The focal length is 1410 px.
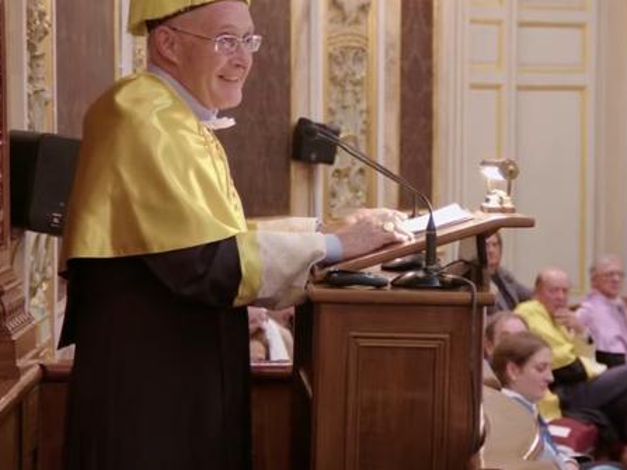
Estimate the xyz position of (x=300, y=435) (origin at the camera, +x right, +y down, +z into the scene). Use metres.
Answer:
(-0.03, 0.41, 2.86)

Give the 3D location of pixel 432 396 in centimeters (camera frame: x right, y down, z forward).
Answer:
(21, 29, 251)

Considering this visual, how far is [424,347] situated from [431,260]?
16 centimetres

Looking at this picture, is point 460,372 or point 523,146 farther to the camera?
point 523,146

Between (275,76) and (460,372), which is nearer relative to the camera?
(460,372)

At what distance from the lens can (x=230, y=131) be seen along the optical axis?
24.8ft

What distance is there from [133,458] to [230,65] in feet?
2.55

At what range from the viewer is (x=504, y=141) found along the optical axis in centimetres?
986

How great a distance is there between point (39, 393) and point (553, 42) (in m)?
7.42

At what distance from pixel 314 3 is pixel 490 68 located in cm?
193

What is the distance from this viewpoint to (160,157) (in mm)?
2566

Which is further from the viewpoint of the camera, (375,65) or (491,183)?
(375,65)

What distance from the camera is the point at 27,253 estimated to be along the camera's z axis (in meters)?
3.62

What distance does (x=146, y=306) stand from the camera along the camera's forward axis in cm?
264

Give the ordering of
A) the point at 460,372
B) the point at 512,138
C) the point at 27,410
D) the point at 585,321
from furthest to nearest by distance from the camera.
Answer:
1. the point at 512,138
2. the point at 585,321
3. the point at 27,410
4. the point at 460,372

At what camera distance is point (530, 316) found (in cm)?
691

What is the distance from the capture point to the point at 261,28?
7822mm

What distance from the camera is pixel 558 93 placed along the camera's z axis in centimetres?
1008

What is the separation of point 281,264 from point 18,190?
42.7 inches

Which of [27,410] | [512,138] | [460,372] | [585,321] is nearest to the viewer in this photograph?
[460,372]

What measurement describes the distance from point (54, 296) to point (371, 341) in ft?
6.10

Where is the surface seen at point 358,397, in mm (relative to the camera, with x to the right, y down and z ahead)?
(80, 292, 2525)

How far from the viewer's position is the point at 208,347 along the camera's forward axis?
8.82 feet
